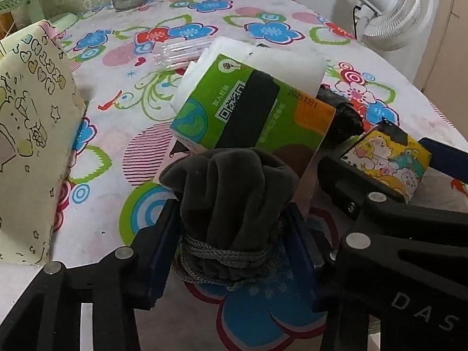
> Moving a pointer rightward across the image, is the green tissue pack reached after the white fan?
No.
> If a robot used the green tissue pack's position as its estimate of where the white fan is, which way would that estimate be off in the image, right or left?
Left.
> Which of the green tissue pack or the white fan would a ball rolled straight from the camera at constant speed hit first, if aimed at each in turn?
The green tissue pack.
